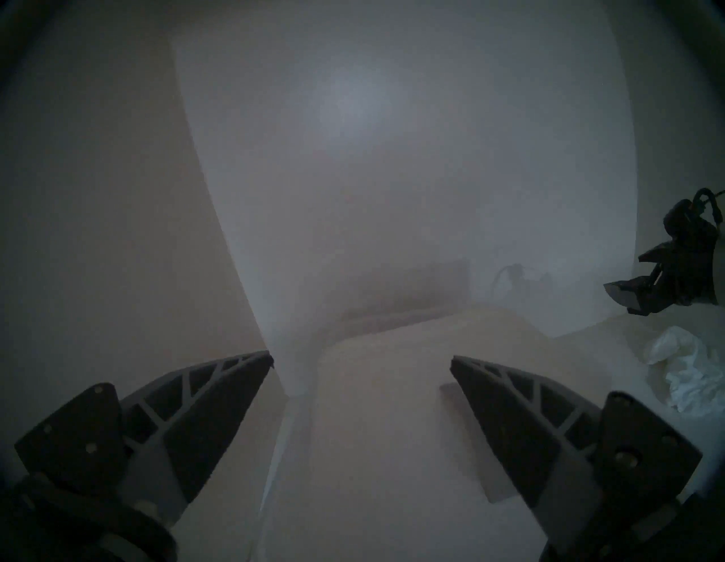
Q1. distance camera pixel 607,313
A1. The depth is 660 millimeters.

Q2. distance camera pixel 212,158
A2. The depth is 486 millimeters.

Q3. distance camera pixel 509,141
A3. The depth is 507 millimeters.

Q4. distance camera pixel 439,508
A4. The depth is 192 millimeters.

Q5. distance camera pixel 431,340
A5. The depth is 375 millimeters.

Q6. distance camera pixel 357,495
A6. The depth is 212 millimeters.

